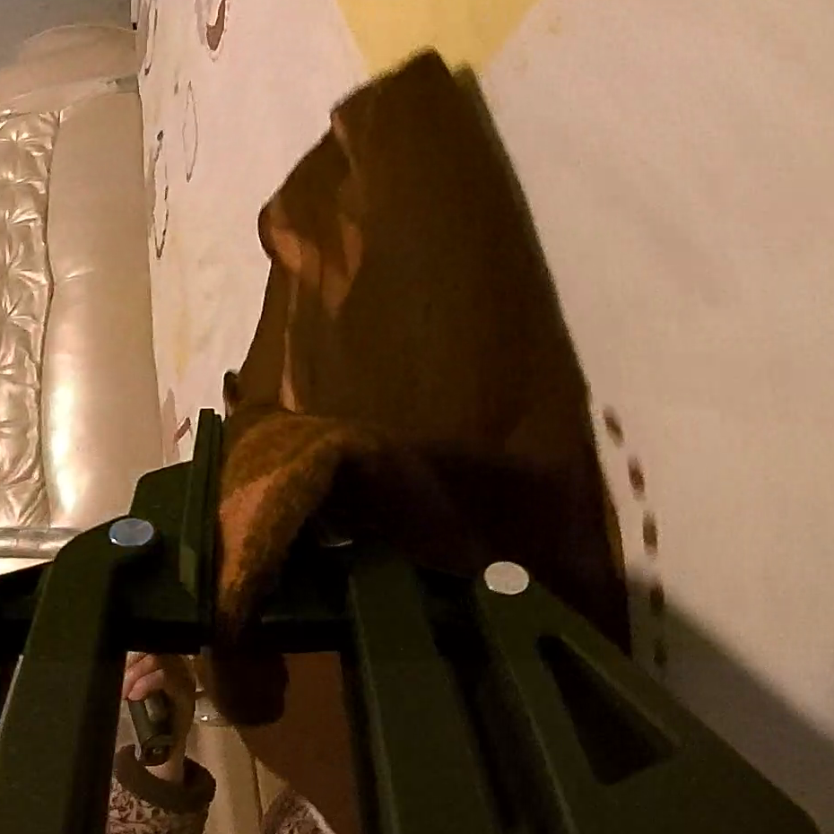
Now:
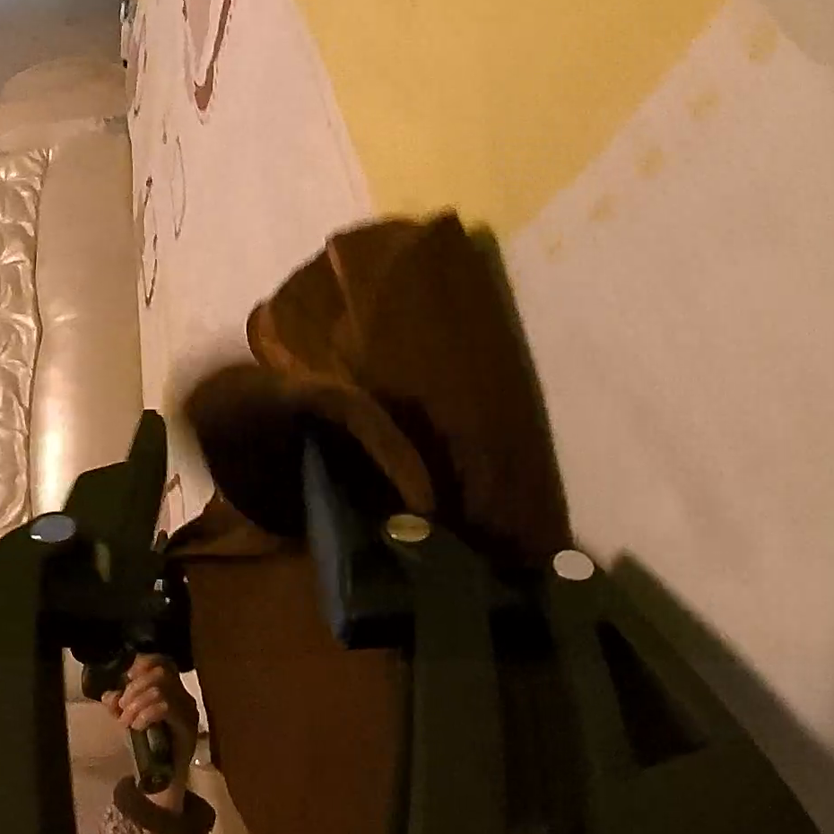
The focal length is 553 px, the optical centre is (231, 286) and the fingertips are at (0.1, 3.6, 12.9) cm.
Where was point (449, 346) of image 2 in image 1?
[438, 160]
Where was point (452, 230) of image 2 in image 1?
[436, 67]
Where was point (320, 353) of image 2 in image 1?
[327, 221]
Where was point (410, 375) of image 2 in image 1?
[407, 203]
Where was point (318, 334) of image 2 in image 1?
[325, 205]
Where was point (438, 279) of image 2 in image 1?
[426, 106]
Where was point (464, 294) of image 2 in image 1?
[448, 117]
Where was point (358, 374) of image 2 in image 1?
[361, 221]
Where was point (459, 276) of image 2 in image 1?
[444, 103]
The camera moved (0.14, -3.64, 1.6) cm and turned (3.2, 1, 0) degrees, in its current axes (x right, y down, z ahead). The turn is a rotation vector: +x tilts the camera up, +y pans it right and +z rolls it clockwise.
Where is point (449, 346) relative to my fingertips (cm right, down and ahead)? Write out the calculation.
Same point in image 1: (438, 160)
Lens distortion: too large to triangulate
Depth by eye ≈ 11.0 cm
Right of the camera ≈ 4.6 cm
Down from the camera ≈ 1.3 cm
Offset = (right, down, depth) - fingertips = (4.6, 1.3, 11.0) - (0.1, 3.6, 12.9) = (4.5, -2.3, -1.9) cm
Would closing now pinch that exact spot? no
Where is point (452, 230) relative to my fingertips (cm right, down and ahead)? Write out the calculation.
Same point in image 1: (436, 67)
Lens distortion: too large to triangulate
Depth by eye ≈ 11.5 cm
Right of the camera ≈ 4.9 cm
Down from the camera ≈ -1.3 cm
Offset = (right, down, depth) - fingertips = (4.9, -1.3, 11.5) - (0.1, 3.6, 12.9) = (4.8, -4.9, -1.4) cm
Would closing now pinch that exact spot? no
